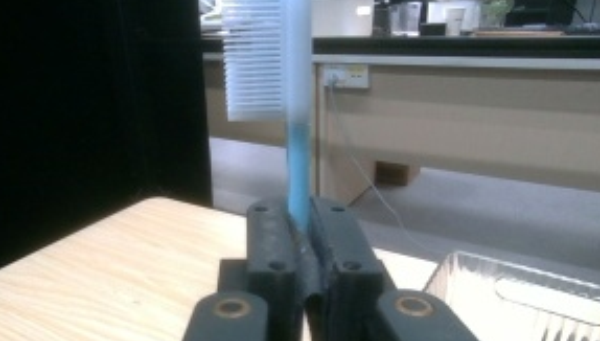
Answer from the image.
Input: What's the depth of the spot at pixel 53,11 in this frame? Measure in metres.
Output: About 1.264 m from the camera.
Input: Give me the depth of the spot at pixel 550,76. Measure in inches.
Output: About 54.5 in.
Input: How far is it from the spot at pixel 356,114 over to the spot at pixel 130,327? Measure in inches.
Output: Around 56.4 in, point to point.
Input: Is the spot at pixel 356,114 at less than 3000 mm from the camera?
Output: Yes.
